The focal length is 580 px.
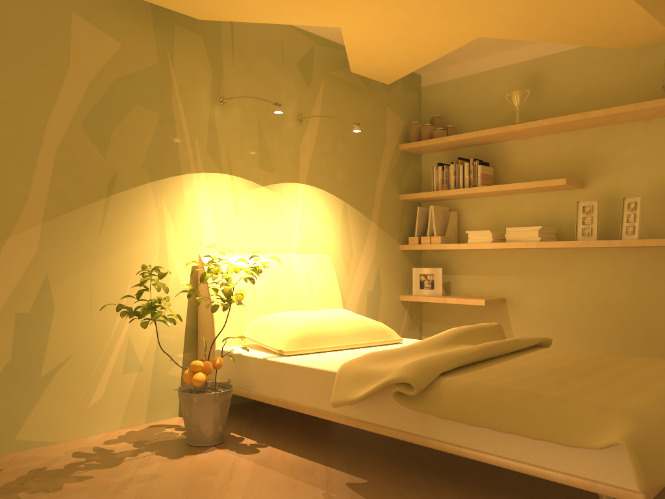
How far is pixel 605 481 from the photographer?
1680 millimetres

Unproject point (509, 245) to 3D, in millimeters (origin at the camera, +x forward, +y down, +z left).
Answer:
(3928, -29, -1207)

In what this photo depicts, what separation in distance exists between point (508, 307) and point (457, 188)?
3.13 ft

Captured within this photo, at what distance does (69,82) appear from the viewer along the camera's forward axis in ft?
9.04

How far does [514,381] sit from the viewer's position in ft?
6.69

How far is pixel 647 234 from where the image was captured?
352cm

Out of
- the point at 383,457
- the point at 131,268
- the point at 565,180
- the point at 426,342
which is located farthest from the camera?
the point at 565,180

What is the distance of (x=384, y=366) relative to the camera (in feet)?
7.69

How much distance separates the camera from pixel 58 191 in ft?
8.90

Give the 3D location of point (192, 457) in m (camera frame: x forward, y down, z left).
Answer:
(2.51, 0.90, 0.61)

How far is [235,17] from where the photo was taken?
3074mm

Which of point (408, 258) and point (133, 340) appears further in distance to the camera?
point (408, 258)

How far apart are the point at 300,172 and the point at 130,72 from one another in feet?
4.11

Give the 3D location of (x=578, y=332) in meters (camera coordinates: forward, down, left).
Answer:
(3.89, 0.56, -1.67)

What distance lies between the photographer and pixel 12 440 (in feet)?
8.40

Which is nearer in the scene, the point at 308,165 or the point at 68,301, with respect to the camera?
the point at 68,301

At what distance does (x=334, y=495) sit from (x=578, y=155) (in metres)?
2.89

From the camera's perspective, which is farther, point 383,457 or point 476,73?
point 476,73

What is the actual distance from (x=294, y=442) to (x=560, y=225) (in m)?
2.43

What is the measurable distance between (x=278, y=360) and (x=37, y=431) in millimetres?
1138

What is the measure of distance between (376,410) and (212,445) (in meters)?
0.86

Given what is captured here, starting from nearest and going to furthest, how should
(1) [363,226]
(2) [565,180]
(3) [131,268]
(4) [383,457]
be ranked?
(4) [383,457]
(3) [131,268]
(2) [565,180]
(1) [363,226]

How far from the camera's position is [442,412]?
6.53ft
